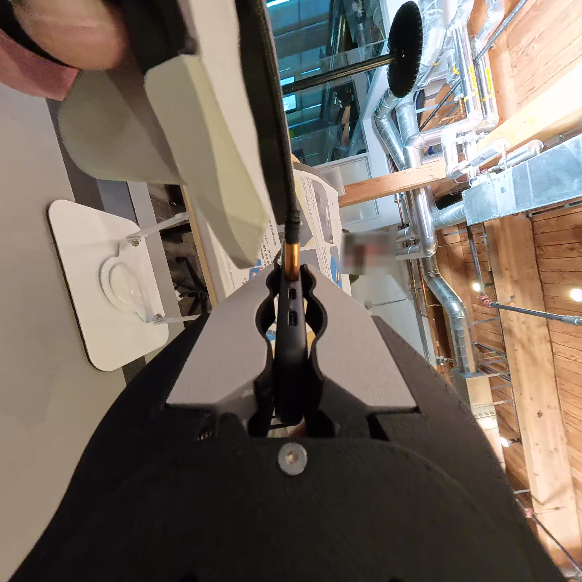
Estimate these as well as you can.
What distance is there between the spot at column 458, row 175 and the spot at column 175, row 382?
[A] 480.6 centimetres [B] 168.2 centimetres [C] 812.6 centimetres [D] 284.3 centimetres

D

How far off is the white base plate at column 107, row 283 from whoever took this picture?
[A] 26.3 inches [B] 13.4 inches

B

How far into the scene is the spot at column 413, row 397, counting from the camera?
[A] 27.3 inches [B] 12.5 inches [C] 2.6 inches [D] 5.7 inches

C

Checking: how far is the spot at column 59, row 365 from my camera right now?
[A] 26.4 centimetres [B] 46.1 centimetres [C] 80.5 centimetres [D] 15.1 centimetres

A

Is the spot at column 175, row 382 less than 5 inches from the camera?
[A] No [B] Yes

B

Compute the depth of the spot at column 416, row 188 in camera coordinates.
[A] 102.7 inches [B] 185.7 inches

A

